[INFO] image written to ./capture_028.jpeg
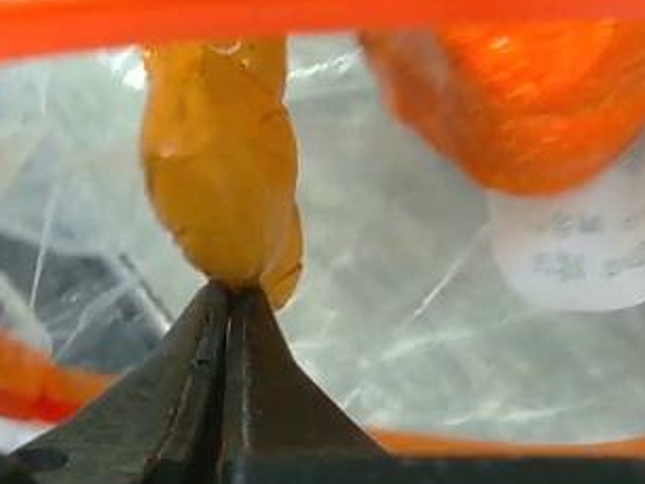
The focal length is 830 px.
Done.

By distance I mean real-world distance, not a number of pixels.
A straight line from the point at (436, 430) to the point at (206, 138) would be 19.4 cm long.
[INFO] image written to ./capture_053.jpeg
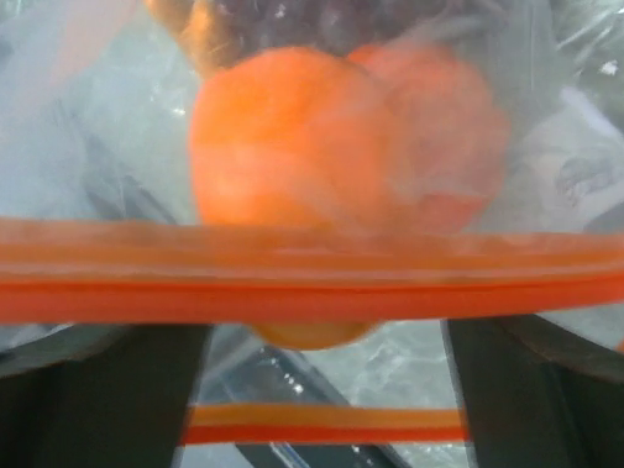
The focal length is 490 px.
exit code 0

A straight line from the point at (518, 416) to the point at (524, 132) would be 14.8 cm long.
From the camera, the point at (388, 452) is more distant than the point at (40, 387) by 25.6 cm.
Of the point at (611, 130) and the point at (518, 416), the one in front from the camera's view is the point at (518, 416).
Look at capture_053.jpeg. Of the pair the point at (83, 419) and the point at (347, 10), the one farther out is the point at (347, 10).
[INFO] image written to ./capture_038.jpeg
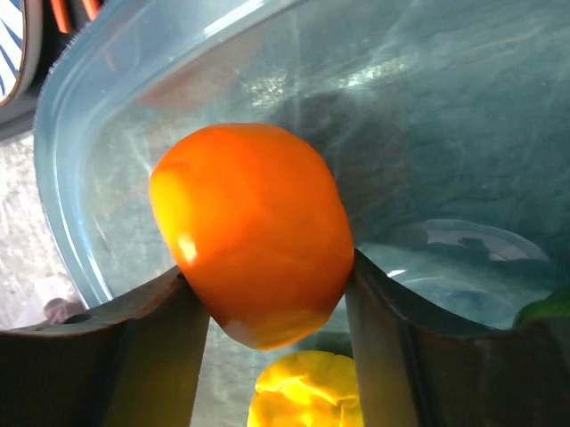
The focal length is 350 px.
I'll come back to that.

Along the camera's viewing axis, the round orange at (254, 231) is 9.6 cm out.
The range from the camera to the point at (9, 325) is 56.4 cm.
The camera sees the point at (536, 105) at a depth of 10.7 cm.
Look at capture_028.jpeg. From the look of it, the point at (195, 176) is 12.4 cm from the camera.
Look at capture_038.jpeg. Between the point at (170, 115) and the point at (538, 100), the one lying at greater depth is the point at (170, 115).
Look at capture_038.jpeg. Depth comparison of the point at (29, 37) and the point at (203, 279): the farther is the point at (29, 37).
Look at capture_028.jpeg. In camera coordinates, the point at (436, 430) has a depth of 29.2 cm.
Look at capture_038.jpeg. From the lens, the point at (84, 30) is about 18.2 cm away.
